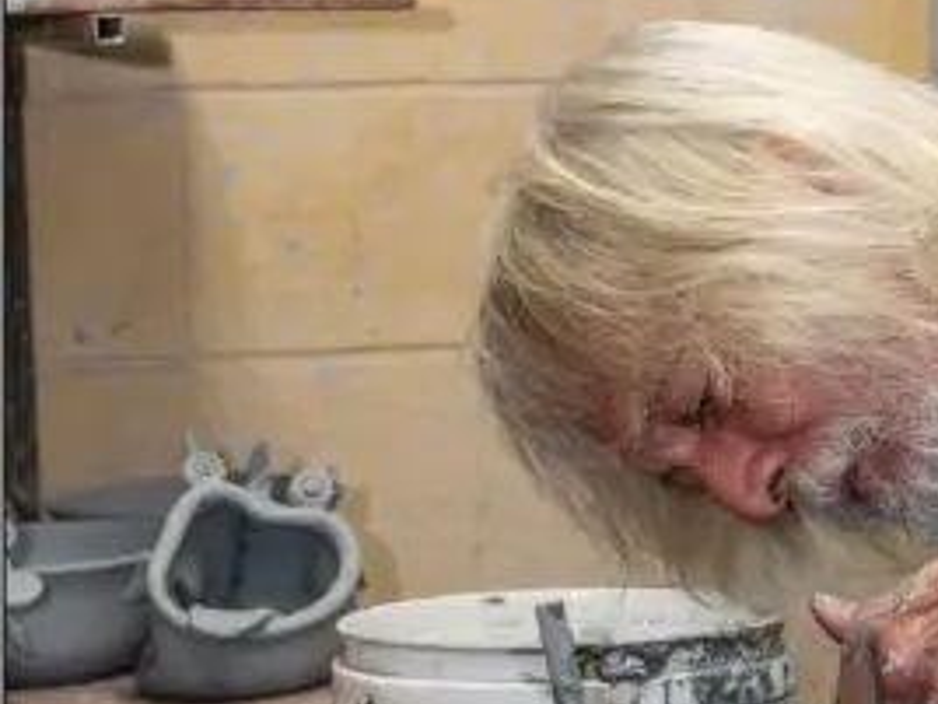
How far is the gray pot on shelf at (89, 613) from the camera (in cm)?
380.3
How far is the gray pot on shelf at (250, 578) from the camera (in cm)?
379.5
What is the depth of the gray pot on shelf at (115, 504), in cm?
409.4
